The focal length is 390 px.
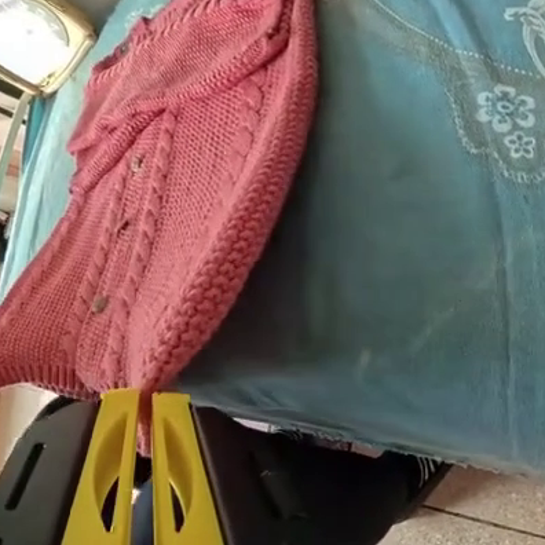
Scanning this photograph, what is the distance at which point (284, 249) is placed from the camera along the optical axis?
28.7 centimetres

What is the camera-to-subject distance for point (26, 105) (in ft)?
3.597

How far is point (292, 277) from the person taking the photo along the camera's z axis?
275 mm

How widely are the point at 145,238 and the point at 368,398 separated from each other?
0.916 ft

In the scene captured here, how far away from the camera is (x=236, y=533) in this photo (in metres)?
0.065

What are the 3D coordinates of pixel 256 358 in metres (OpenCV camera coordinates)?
(-0.011, 0.063, 0.285)

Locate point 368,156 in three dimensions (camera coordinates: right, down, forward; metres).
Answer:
(0.067, -0.080, 0.271)

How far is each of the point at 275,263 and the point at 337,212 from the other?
0.057 meters

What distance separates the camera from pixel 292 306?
0.881 ft

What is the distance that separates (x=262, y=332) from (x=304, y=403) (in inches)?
2.39

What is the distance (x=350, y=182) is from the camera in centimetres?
27.2

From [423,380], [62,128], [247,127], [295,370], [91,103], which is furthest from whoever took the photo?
[62,128]

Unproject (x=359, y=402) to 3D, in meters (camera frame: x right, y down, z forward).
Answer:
(0.057, 0.076, 0.235)

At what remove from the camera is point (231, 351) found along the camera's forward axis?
29.8cm

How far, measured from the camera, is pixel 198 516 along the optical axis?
0.067m

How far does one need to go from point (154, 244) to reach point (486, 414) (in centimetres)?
33.1

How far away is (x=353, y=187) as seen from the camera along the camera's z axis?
269 millimetres

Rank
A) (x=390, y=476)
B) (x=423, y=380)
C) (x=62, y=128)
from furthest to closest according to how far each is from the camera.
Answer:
(x=62, y=128)
(x=390, y=476)
(x=423, y=380)

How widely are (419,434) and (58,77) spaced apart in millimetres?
1305

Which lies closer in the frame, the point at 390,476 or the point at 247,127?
the point at 247,127

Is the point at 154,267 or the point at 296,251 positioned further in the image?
the point at 154,267

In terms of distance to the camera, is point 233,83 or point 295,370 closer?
point 295,370

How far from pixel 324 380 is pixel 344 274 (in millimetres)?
68
